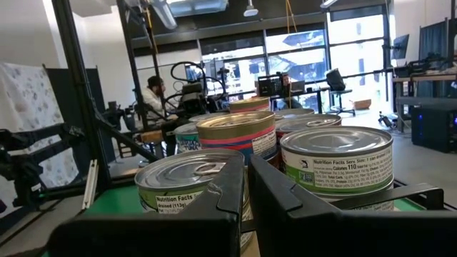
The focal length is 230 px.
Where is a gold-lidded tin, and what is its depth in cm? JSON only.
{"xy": [255, 103], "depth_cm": 43.4}
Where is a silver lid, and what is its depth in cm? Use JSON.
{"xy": [329, 136], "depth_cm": 23.6}
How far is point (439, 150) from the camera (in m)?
2.873
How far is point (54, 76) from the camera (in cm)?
290.3
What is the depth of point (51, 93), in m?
2.957
